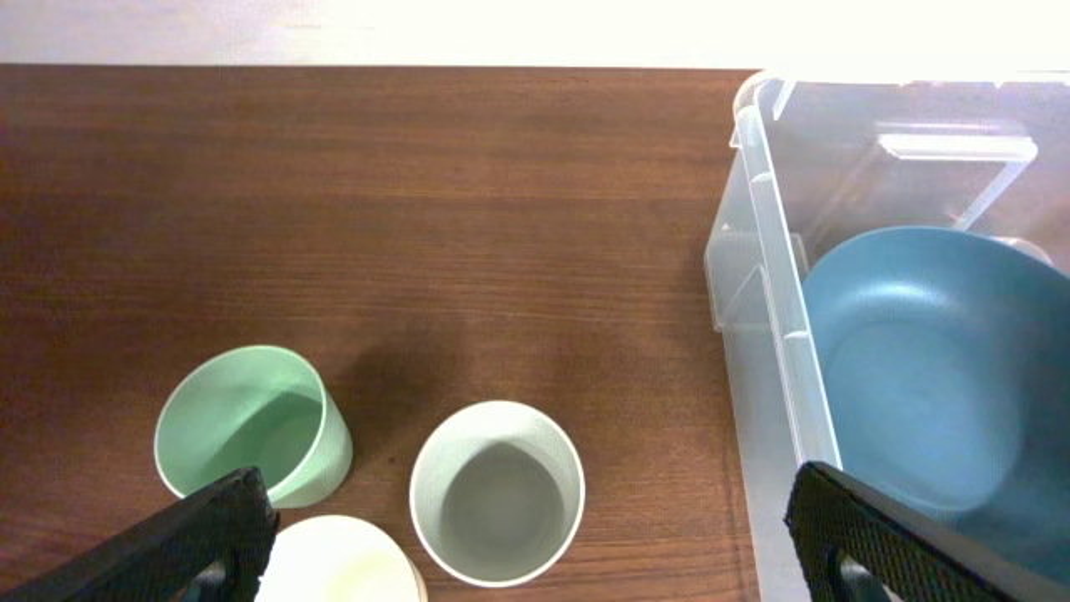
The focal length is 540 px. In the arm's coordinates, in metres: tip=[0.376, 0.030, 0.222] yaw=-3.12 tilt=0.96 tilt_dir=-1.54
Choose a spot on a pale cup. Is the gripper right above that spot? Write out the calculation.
Pale cup: pixel (343, 566)
Spot straight below the gripper: (535, 558)
Error right in the picture ≈ -0.101 m
Error up in the picture ≈ -0.002 m
Picture right, in the arm's axes = (cos(yaw), sin(yaw)) = (cos(-3.12), sin(-3.12)) = (-1.000, -0.022)
Picture up, in the arm's axes = (-sin(yaw), cos(yaw)) = (0.022, -1.000)
Move = error right × picture right + error up × picture up = -0.101 × (-1.000, -0.022) + (-0.002) × (0.022, -1.000) = (0.101, 0.004) m
Target = tip + move = (0.376, 0.030) + (0.101, 0.004) = (0.477, 0.034) m
Length of the move = √(0.101² + 0.004²) = 0.101 m
Lined up (within 0.02 m)? 0.101 ≥ 0.02, so no
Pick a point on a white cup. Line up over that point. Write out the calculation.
White cup: pixel (497, 490)
Spot straight below the gripper: (535, 558)
Error right in the picture ≈ -0.023 m
Error up in the picture ≈ 0.040 m
Picture right, in the arm's axes = (cos(yaw), sin(yaw)) = (cos(-3.12), sin(-3.12)) = (-1.000, -0.022)
Picture up, in the arm's axes = (-sin(yaw), cos(yaw)) = (0.022, -1.000)
Move = error right × picture right + error up × picture up = -0.023 × (-1.000, -0.022) + 0.040 × (0.022, -1.000) = (0.024, -0.039) m
Target = tip + move = (0.376, 0.030) + (0.024, -0.039) = (0.400, -0.009) m
Length of the move = √(0.024² + (-0.039)²) = 0.046 m
Lined up already (within 0.02 m)? 0.046 ≥ 0.02, so no
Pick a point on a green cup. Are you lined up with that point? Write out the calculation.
Green cup: pixel (253, 425)
Spot straight below the gripper: (535, 558)
Error right in the picture ≈ -0.165 m
Error up in the picture ≈ 0.072 m
Picture right, in the arm's axes = (cos(yaw), sin(yaw)) = (cos(-3.12), sin(-3.12)) = (-1.000, -0.022)
Picture up, in the arm's axes = (-sin(yaw), cos(yaw)) = (0.022, -1.000)
Move = error right × picture right + error up × picture up = -0.165 × (-1.000, -0.022) + 0.072 × (0.022, -1.000) = (0.167, -0.068) m
Target = tip + move = (0.376, 0.030) + (0.167, -0.068) = (0.543, -0.038) m
Length of the move = √(0.167² + (-0.068)²) = 0.180 m
Lined up (within 0.02 m)? 0.180 ≥ 0.02, so no
